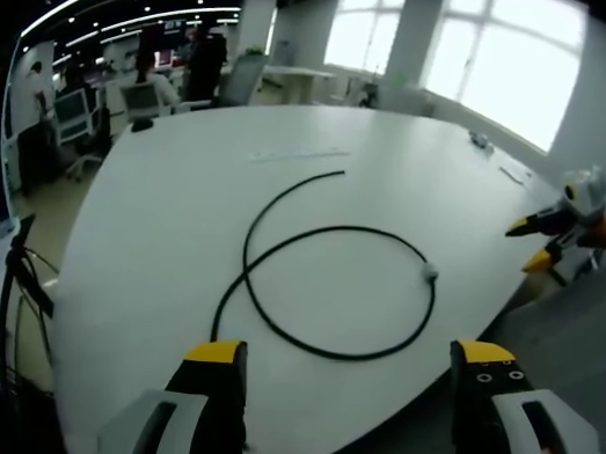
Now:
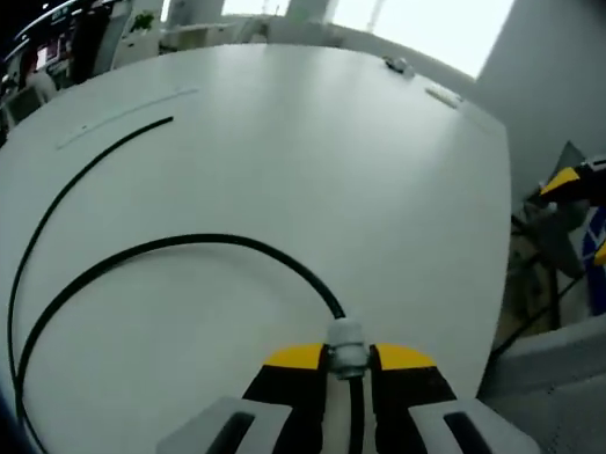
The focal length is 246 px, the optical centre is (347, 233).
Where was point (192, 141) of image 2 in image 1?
[364, 191]
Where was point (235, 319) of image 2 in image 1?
[400, 267]
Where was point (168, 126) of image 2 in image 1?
[343, 177]
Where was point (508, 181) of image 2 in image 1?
[542, 243]
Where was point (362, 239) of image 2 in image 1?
[448, 253]
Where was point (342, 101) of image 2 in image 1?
[440, 178]
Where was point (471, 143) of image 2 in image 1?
[523, 214]
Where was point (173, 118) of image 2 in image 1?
[344, 172]
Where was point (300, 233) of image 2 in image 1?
[423, 245]
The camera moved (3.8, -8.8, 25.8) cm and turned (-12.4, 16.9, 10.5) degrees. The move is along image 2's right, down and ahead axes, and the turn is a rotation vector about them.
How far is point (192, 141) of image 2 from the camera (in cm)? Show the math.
Same point in image 1: (364, 191)
Lens distortion: too large to triangulate
Depth by eye ≈ 23.2 cm
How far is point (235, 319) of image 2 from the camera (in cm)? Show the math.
Same point in image 1: (400, 267)
Lens distortion: too large to triangulate
Depth by eye ≈ 13.3 cm
